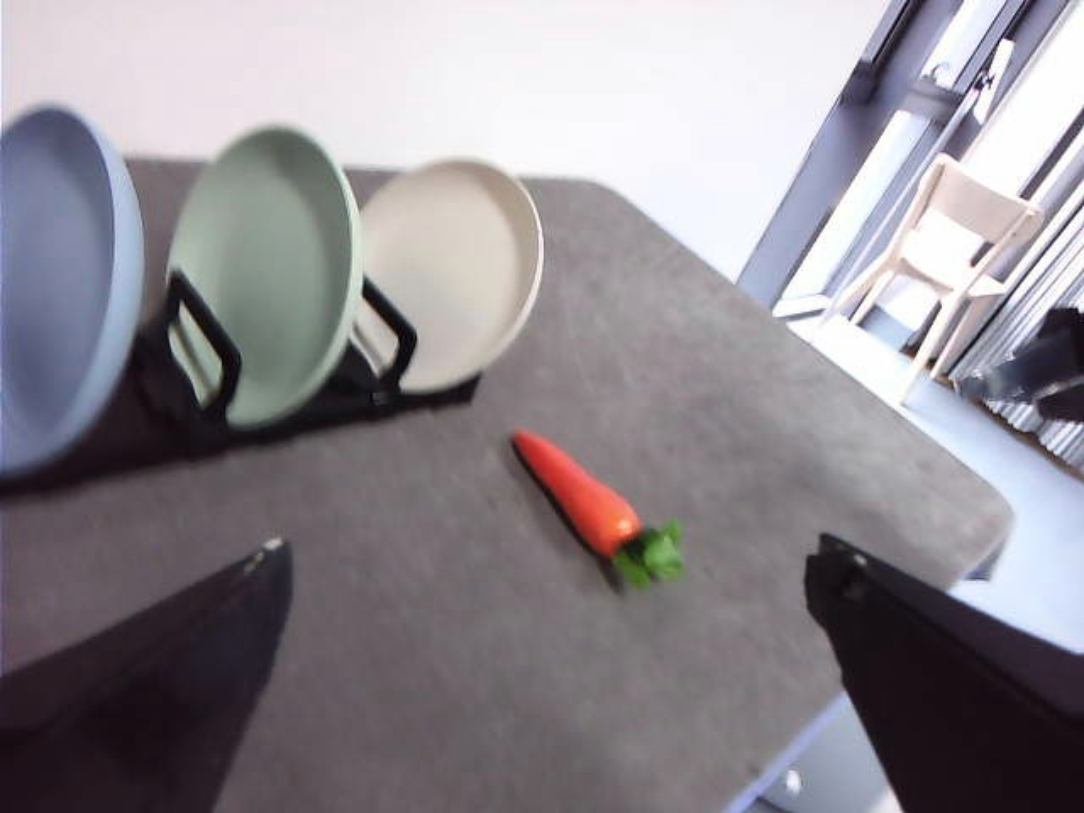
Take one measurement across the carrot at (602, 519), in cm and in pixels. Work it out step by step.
Actual size ≈ 14.0 cm
Edges: (533, 475), (681, 571)
Size in the image = sqrt((681 - 533)^2 + (571 - 475)^2) = 176 px
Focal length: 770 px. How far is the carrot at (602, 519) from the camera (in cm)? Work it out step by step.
Depth = focal length * actual size / size in the image = 770 * 14.0 / 176 = 61.2 cm
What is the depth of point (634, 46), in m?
1.147
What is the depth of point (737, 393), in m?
0.865
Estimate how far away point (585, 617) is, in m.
0.528
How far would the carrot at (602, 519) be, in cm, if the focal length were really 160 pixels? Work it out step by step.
Depth = focal length * actual size / size in the image = 160 * 14.0 / 176 = 12.7 cm
